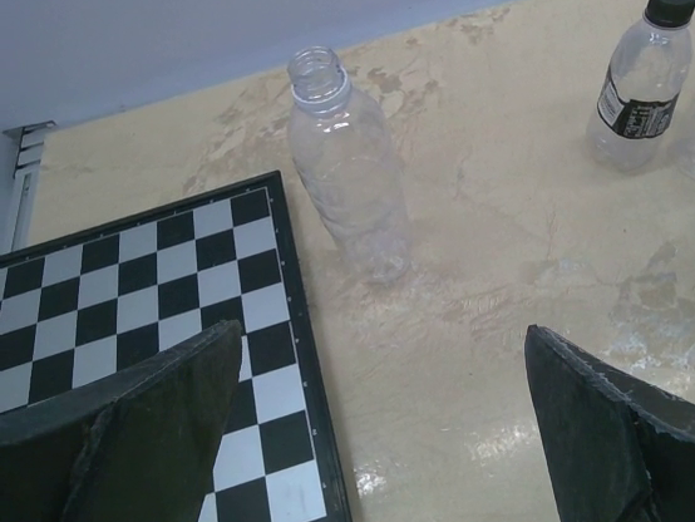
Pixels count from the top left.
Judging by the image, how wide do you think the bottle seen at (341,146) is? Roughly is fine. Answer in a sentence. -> The true width of the bottle seen at (341,146) is 6 cm.
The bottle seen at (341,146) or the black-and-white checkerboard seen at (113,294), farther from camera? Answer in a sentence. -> Of the pair the bottle seen at (341,146) and the black-and-white checkerboard seen at (113,294), the one farther out is the black-and-white checkerboard.
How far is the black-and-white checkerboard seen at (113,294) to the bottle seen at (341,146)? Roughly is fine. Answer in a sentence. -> Measured point to point, the black-and-white checkerboard seen at (113,294) and the bottle seen at (341,146) are 27 cm apart.
